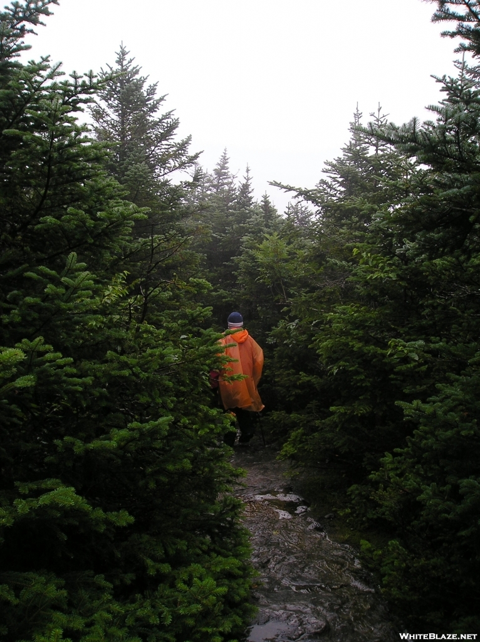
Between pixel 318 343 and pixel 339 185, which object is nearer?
pixel 318 343

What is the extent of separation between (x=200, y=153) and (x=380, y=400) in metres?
12.6

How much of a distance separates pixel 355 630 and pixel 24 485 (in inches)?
127

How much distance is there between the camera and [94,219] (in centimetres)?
394

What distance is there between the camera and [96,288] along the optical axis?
370cm

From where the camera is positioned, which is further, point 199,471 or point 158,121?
point 158,121

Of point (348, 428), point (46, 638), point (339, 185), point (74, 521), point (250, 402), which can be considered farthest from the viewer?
point (339, 185)

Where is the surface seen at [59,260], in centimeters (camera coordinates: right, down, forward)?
(-170, -57, 385)

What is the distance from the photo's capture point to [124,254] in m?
4.46

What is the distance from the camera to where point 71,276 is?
3389mm

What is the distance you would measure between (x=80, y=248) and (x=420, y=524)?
436 centimetres

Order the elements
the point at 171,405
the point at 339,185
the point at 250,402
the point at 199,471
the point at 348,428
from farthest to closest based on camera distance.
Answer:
the point at 339,185
the point at 250,402
the point at 348,428
the point at 199,471
the point at 171,405

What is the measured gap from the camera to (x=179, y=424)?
4031 millimetres

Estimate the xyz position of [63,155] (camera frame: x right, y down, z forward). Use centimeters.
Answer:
(-158, -148, 367)

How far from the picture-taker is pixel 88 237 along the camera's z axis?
376cm

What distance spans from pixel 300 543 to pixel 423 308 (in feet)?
12.4

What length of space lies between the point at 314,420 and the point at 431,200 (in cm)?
468

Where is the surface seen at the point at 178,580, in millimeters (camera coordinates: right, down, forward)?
(-455, 1913, 3016)

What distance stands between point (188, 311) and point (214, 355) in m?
0.54

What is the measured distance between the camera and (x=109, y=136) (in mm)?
13852

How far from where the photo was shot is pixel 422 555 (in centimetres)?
392

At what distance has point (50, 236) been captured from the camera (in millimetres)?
3855

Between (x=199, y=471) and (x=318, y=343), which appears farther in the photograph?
(x=318, y=343)
